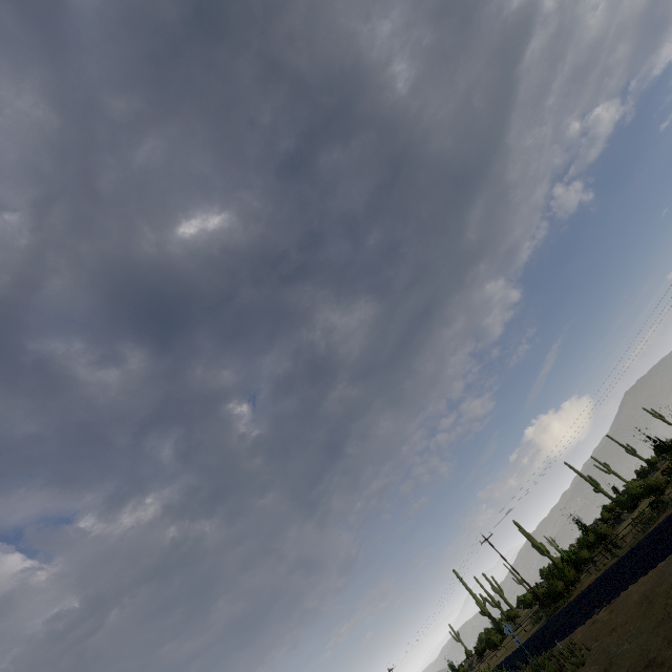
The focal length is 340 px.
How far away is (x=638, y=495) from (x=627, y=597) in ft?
93.0

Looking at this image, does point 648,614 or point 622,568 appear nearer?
point 648,614

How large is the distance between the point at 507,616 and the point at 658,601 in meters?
57.6

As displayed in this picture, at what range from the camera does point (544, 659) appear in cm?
2002

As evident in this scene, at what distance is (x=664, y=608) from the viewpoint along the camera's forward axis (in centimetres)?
1290

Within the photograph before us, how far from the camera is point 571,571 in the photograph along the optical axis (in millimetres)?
31906

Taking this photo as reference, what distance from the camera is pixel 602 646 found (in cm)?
1516

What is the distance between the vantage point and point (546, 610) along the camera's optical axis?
36.1 metres

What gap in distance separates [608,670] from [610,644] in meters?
2.17

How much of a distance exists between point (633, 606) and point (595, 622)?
420cm

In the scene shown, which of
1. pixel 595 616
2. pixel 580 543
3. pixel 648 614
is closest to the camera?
pixel 648 614

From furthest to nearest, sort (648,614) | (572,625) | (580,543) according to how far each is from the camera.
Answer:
(580,543) → (572,625) → (648,614)

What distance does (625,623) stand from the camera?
14.9 m

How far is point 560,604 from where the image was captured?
100ft

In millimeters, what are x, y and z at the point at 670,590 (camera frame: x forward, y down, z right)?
(13383, 10142, 13320)

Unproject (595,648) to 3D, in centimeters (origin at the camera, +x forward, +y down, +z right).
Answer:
(1555, 1446, 1203)

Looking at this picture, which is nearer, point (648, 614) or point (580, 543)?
point (648, 614)

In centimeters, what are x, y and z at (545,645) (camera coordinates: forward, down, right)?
(2375, 2186, 1481)

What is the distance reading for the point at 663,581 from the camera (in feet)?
48.5

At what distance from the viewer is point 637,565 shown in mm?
19422

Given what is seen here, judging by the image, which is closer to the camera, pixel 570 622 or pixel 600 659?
pixel 600 659

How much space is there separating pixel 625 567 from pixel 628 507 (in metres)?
22.5

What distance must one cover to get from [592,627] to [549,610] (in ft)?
74.1
